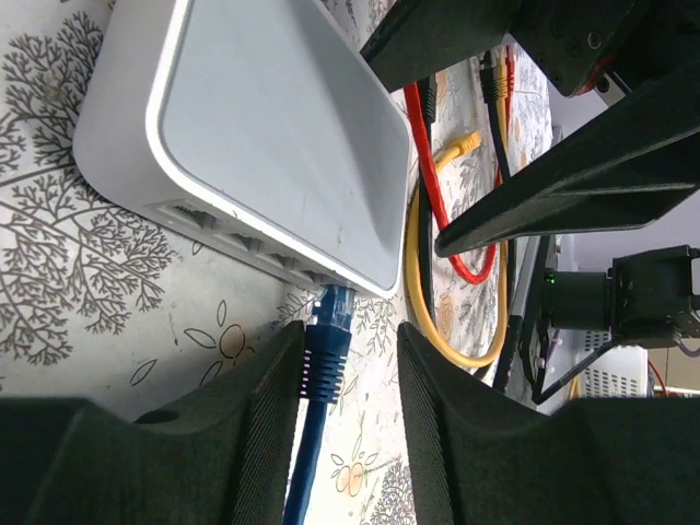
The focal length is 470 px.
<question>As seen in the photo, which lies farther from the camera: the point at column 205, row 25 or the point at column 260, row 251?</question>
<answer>point at column 260, row 251</answer>
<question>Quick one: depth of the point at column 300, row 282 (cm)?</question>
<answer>14.1</answer>
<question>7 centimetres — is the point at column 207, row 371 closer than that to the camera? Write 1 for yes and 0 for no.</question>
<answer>0</answer>
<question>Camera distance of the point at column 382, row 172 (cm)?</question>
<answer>15.2</answer>
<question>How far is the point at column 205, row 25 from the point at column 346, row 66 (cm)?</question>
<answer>5.4</answer>
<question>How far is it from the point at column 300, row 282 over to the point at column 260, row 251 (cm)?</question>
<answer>2.6</answer>
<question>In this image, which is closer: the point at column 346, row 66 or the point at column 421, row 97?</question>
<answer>point at column 346, row 66</answer>
